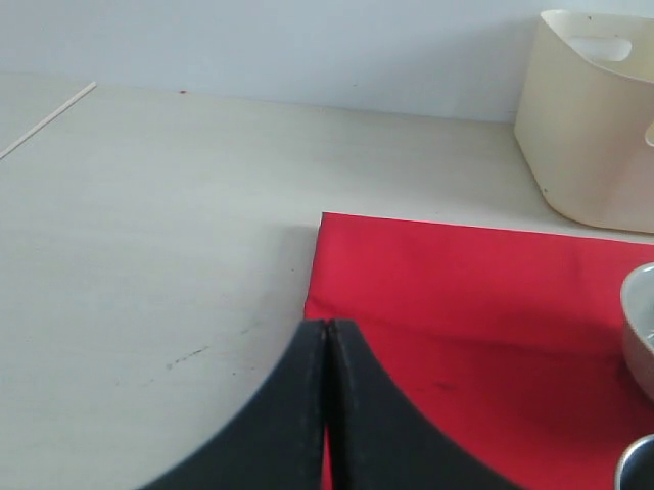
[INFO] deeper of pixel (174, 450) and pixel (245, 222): pixel (245, 222)
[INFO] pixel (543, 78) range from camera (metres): 0.526
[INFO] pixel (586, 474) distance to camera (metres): 0.267
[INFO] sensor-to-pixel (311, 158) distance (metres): 0.556
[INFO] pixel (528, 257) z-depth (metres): 0.406
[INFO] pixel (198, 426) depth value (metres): 0.285
